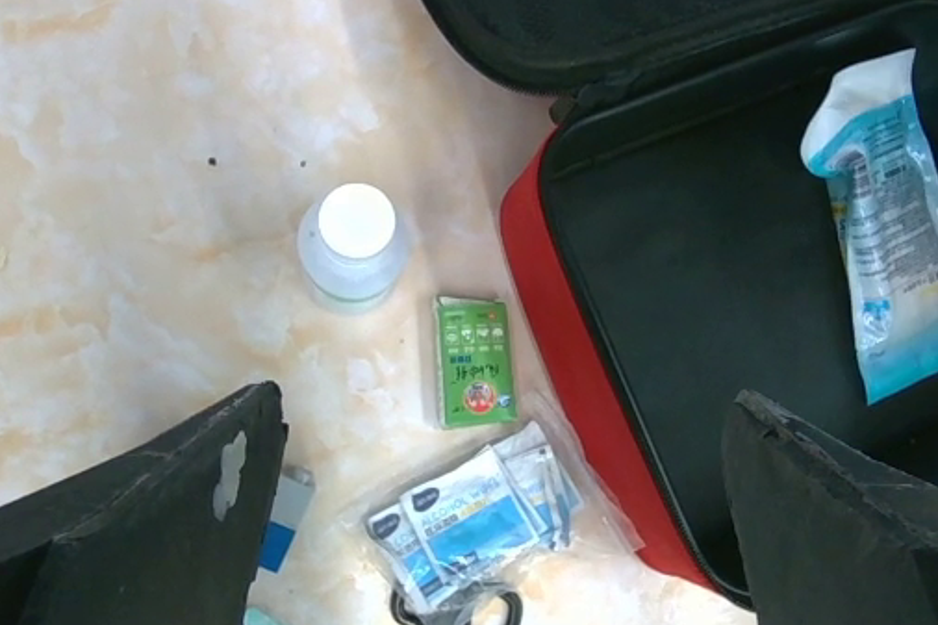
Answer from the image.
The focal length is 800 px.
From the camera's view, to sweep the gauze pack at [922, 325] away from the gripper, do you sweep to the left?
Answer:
no
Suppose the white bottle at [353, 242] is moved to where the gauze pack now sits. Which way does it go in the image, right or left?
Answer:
right
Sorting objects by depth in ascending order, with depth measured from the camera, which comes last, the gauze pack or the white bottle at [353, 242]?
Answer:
the gauze pack
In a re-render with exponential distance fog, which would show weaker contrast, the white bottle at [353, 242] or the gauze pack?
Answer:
the gauze pack
